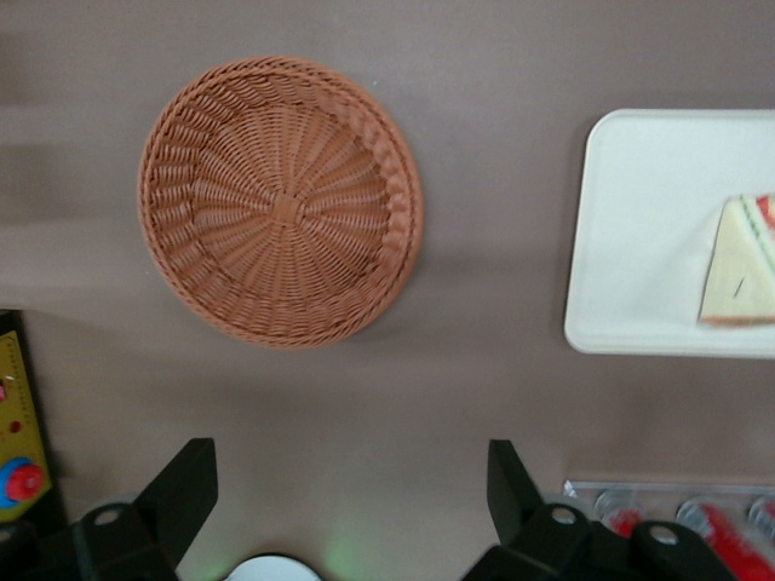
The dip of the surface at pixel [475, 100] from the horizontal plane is 0°.
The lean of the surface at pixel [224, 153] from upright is 83°.
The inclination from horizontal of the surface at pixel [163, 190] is 61°.
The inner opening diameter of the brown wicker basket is 11 inches.
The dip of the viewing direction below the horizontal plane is 74°.
